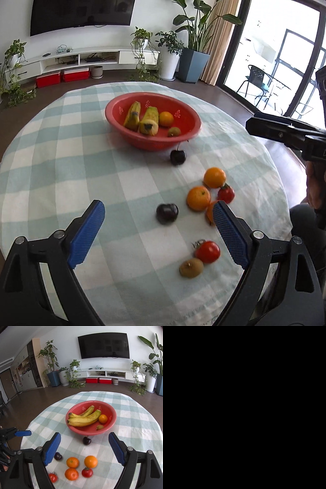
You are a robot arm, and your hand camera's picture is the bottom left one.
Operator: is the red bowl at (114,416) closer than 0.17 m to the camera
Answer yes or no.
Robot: No.
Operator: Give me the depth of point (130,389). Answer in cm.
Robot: 155.0 cm.
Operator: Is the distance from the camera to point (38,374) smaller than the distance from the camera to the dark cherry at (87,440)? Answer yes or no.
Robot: No.
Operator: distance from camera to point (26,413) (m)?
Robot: 1.529 m.
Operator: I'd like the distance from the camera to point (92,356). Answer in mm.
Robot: 1800 mm.
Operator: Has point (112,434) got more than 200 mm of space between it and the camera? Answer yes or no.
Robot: No.
